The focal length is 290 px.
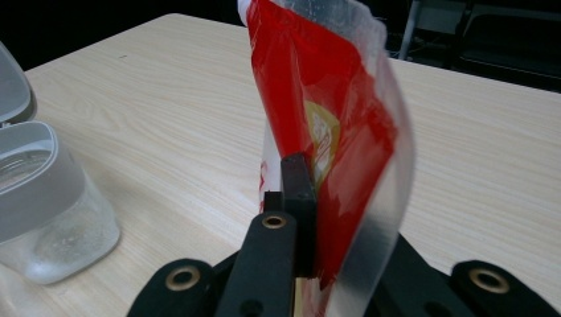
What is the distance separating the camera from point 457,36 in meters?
0.992

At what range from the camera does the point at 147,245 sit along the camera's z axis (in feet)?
0.832

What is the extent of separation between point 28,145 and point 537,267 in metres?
0.411

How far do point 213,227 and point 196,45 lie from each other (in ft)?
1.363

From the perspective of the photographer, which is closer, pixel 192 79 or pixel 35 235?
pixel 35 235

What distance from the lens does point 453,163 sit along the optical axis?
309 mm

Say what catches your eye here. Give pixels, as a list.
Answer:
- bag [331, 126]

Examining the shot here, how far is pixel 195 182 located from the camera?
30.3 centimetres

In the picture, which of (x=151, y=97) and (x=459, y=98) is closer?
(x=459, y=98)

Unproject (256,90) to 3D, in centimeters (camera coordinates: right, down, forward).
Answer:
(-3.6, -10.1, 42.9)

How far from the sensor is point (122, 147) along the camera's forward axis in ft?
1.143

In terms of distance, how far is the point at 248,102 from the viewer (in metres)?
0.406

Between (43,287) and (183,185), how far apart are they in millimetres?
137

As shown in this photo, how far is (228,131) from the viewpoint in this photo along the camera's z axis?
36.1 cm

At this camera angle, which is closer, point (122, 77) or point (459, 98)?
point (459, 98)

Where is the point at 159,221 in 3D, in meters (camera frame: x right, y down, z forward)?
(-0.114, 0.060, 0.270)

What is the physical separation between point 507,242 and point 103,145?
433 millimetres

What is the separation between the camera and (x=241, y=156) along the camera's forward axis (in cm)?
32.8
